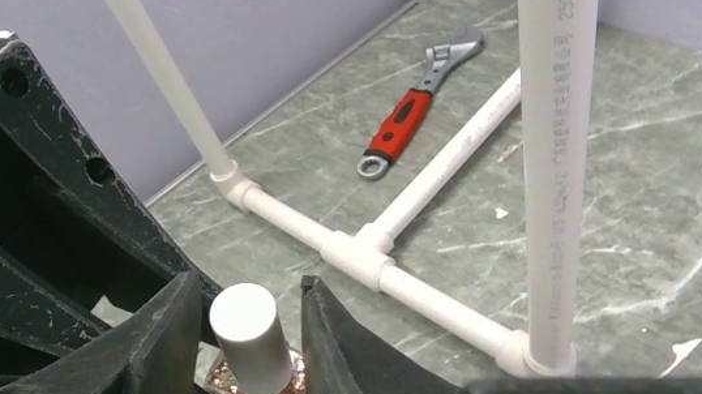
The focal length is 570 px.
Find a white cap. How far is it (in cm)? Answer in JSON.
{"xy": [244, 322], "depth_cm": 12.6}
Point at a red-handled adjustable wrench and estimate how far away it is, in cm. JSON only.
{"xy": [448, 55], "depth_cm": 67.5}
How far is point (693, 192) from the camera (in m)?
0.47
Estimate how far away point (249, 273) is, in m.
0.59
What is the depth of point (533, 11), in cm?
19.2
